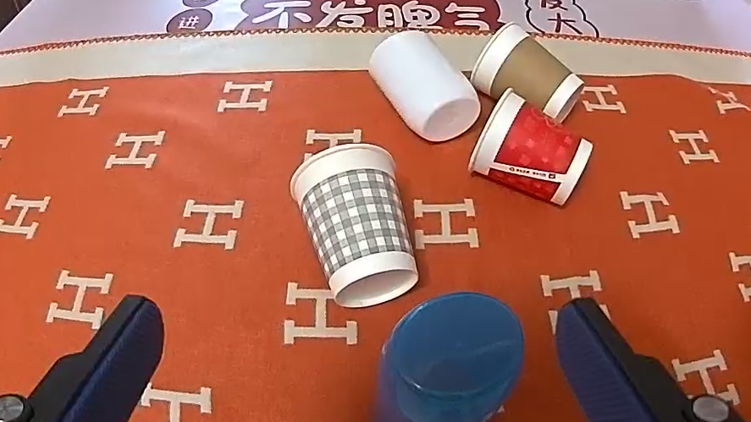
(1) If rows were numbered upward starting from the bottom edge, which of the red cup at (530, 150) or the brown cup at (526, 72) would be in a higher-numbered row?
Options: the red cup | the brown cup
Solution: the brown cup
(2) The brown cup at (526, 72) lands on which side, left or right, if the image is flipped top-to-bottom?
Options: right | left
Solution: right
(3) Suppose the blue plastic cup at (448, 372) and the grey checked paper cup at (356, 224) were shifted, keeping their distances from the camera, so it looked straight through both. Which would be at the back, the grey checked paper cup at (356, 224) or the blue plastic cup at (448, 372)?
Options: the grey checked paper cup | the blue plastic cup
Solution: the grey checked paper cup
